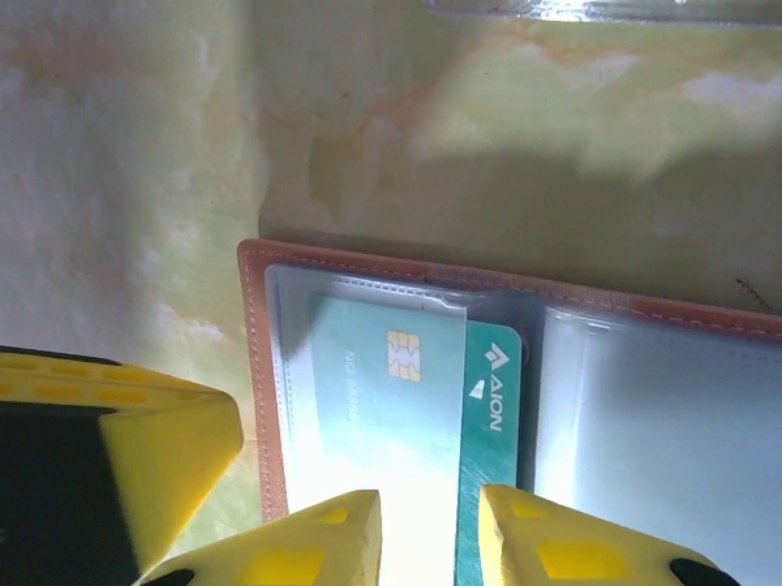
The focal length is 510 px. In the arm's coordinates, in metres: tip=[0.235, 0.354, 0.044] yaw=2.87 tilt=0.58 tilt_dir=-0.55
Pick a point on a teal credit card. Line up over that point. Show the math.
Teal credit card: pixel (493, 345)
Spot straight below the gripper: (482, 456)
Gap right in the image ≈ 0.002 m
Gap up in the image ≈ 0.026 m
Image right, in the arm's axes = (cos(yaw), sin(yaw)) = (cos(2.87), sin(2.87)) = (-0.963, 0.268)
Image up, in the arm's axes = (-sin(yaw), cos(yaw)) = (-0.268, -0.963)
Move = gap right × image right + gap up × image up = 0.002 × (-0.963, 0.268) + 0.026 × (-0.268, -0.963) = (-0.009, -0.025) m
Target = tip + move = (0.235, 0.354) + (-0.009, -0.025) = (0.226, 0.329) m
Length of the move = √((-0.009)² + (-0.025)²) = 0.027 m
Lined up before moving (within 0.02 m)? 0.027 ≥ 0.02, so no
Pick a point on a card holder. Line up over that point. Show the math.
Card holder: pixel (679, 419)
Spot straight below the gripper: (482, 456)
Gap right in the image ≈ 0.038 m
Gap up in the image ≈ 0.018 m
Image right, in the arm's axes = (cos(yaw), sin(yaw)) = (cos(2.87), sin(2.87)) = (-0.963, 0.268)
Image up, in the arm's axes = (-sin(yaw), cos(yaw)) = (-0.268, -0.963)
Move = gap right × image right + gap up × image up = 0.038 × (-0.963, 0.268) + 0.018 × (-0.268, -0.963) = (-0.041, -0.007) m
Target = tip + move = (0.235, 0.354) + (-0.041, -0.007) = (0.194, 0.347) m
Length of the move = √((-0.041)² + (-0.007)²) = 0.042 m
Lined up before moving (within 0.02 m)? 0.042 ≥ 0.02, so no
